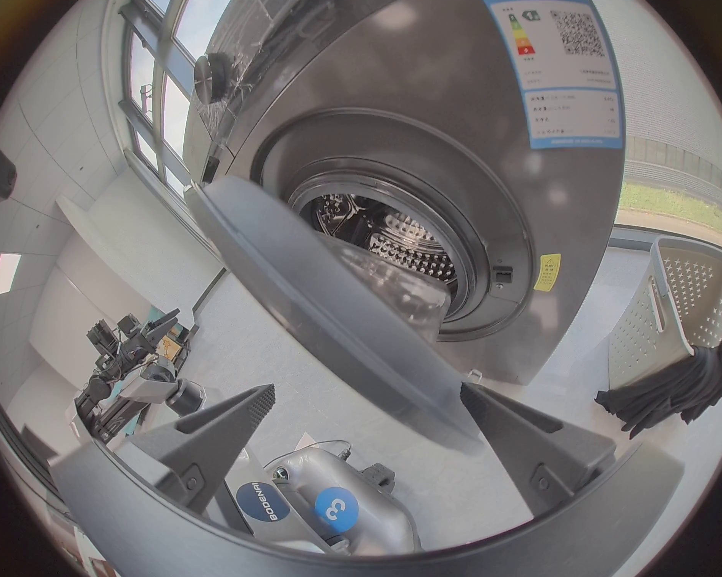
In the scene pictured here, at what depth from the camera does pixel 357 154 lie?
0.150 m

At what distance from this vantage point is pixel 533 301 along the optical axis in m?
0.179

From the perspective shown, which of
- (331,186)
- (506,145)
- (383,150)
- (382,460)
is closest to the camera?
(506,145)

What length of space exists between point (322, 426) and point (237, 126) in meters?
0.824

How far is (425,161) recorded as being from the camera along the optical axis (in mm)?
128

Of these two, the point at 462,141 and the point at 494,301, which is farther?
the point at 494,301

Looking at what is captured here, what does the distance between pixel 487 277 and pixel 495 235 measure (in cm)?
6.5

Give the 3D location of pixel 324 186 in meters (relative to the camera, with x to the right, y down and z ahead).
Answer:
(-0.040, -0.110, 0.199)

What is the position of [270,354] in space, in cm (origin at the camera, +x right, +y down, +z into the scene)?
(-51.4, 37.5, 104.9)

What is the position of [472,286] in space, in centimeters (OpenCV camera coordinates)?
(13.8, -0.2, 22.6)

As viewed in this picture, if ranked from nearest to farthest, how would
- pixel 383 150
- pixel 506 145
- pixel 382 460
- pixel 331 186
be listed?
pixel 506 145 < pixel 383 150 < pixel 331 186 < pixel 382 460

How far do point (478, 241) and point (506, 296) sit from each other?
0.301 ft

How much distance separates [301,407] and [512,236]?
34.39 inches

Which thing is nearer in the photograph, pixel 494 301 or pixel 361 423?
pixel 494 301

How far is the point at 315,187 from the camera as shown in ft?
0.675

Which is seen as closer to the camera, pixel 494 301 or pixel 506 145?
pixel 506 145

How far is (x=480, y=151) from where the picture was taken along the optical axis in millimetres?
100

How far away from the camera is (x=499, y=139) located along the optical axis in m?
0.087

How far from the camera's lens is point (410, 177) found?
0.149m

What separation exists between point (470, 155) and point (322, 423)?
815mm

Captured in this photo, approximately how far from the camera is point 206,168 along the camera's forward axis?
0.792 feet

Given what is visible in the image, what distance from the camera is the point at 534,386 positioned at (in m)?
0.382

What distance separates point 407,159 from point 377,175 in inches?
1.39
